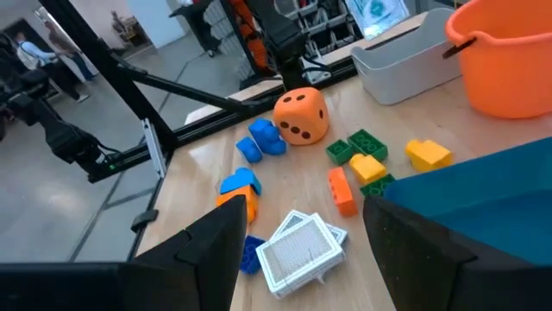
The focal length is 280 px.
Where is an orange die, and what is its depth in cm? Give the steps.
Pixel: (302, 120)
Opposite edges: (293, 89), (308, 143)
Size in the image = sqrt((308 - 293)^2 + (143 - 89)^2) = 56 px
Actual size: about 10.5 cm
Distance = focal length * actual size / size in the image = 280 * 10.5 / 56 = 52.5 cm
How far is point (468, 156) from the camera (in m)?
0.36
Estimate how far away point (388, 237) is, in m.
0.09
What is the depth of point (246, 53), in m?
2.61
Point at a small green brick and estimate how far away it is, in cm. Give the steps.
Pixel: (340, 150)
Opposite edges: (330, 158), (349, 146)
Size in the image = sqrt((349 - 330)^2 + (158 - 146)^2) = 22 px
Actual size: about 3.7 cm
Distance = focal length * actual size / size in the image = 280 * 3.7 / 22 = 47.1 cm
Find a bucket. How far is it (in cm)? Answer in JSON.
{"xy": [498, 29], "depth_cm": 40.3}
